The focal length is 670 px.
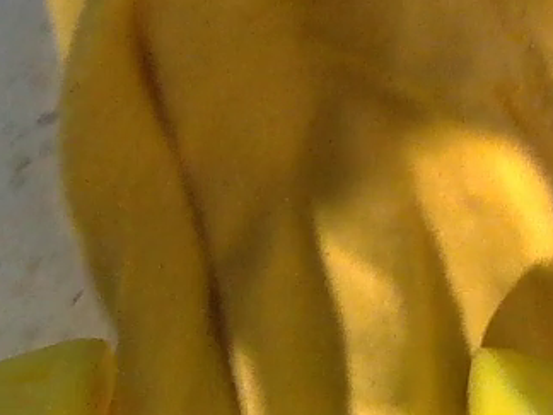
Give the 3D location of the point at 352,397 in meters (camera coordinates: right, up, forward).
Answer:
(0.010, -0.025, 0.092)

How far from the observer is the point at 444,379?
93 mm

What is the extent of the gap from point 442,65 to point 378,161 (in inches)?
0.61

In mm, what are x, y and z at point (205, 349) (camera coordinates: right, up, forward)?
(-9, -19, 90)

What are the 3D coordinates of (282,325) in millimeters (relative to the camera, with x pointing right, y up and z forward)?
(1, -15, 90)

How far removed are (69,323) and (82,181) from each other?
0.088 ft

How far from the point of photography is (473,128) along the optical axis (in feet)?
0.288

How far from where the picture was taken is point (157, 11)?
0.082 metres

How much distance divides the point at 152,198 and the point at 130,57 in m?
0.019

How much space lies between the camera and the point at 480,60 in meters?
0.088

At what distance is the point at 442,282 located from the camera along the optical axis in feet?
0.300

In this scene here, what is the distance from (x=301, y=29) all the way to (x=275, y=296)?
0.035m

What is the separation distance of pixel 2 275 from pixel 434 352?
0.061 meters

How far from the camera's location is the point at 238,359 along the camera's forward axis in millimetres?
90

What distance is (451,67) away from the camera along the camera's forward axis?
0.088 metres

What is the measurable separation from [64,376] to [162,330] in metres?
0.013

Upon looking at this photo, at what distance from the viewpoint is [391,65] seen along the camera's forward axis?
88 millimetres

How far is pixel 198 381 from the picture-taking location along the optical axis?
3.55 inches
